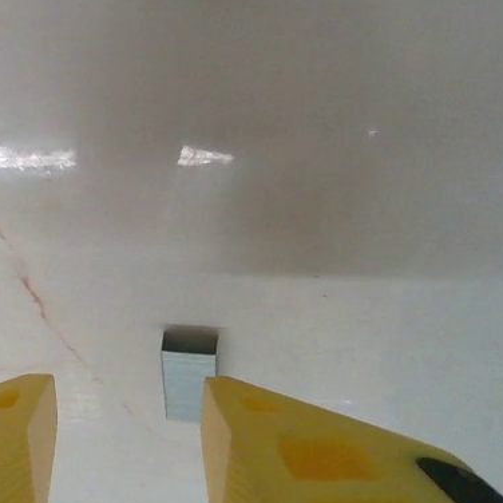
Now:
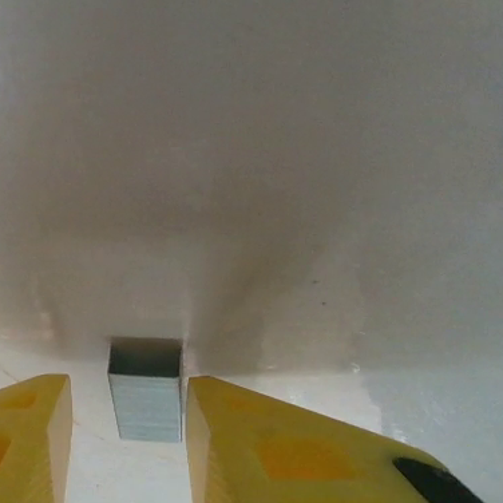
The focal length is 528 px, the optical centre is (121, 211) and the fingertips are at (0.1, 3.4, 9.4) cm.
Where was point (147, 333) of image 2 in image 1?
[196, 322]
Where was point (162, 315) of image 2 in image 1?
[205, 305]
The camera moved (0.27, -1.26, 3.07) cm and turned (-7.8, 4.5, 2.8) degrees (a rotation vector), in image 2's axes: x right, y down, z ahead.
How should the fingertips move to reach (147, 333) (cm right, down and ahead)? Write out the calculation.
Match in image 1: (196, 322)
Lens distortion: small
Corrected for the turn = (196, 322) rotated by (7.8, -4.5, -2.8) degrees = (156, 245)
Shift in y = 245 - 333 = -88 px
Pixels from centre = 245 - 211 = 34 px
Depth = (focal length · move down - pixels from centre · move ahead) / shift = (528 · (-1.26) - 34 · 3.07) / (-88) = (-665.28 - 104.38) / (-88) = -769.66 / (-88) = 8.7 cm
Right of the camera = (x - centre x) · depth / focal length = (147 - 121) · 8.7 / 528 = 0.4 cm
Down from the camera = (y - centre y) · depth / focal length = (333 - 211) · 8.7 / 528 = 2.0 cm
Offset = (right, down, depth) - fingertips = (0.4, 2.0, 8.7) - (0.1, 3.4, 9.4) = (0.3, -1.4, -0.7) cm
If I closed now, would that point be between the fingertips? maybe
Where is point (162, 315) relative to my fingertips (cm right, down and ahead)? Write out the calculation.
Match in image 1: (205, 305)
Lens distortion: small
Corrected for the turn = (205, 305) rotated by (7.8, -4.5, -2.8) degrees = (165, 229)
Shift in y = 229 - 315 = -86 px
Pixels from centre = 229 - 211 = 18 px
Depth = (focal length · move down - pixels from centre · move ahead) / shift = (528 · (-1.26) - 18 · 3.07) / (-86) = (-665.28 - 55.26) / (-86) = -720.54 / (-86) = 8.4 cm
Right of the camera = (x - centre x) · depth / focal length = (162 - 121) · 8.4 / 528 = 0.7 cm
Down from the camera = (y - centre y) · depth / focal length = (315 - 211) · 8.4 / 528 = 1.7 cm
Offset = (right, down, depth) - fingertips = (0.7, 1.7, 8.4) - (0.1, 3.4, 9.4) = (0.6, -1.7, -1.0) cm
If I closed now, would that point be between the fingertips? no
